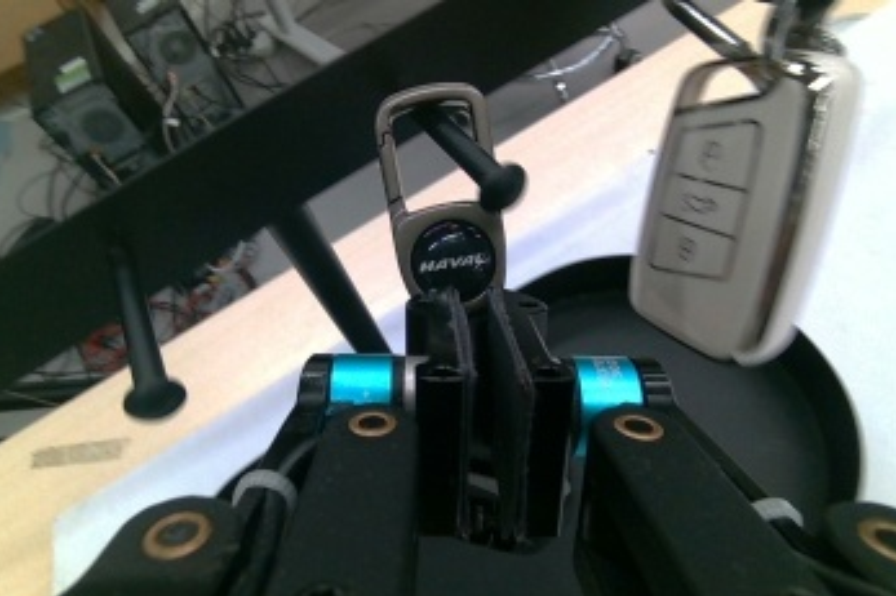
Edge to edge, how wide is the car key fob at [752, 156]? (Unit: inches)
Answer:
It measures about 1.4 inches.
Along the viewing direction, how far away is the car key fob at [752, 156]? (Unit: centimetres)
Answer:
The car key fob at [752, 156] sits about 11.1 centimetres away.
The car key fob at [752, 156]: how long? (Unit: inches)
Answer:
I'd put the car key fob at [752, 156] at 2.5 inches.
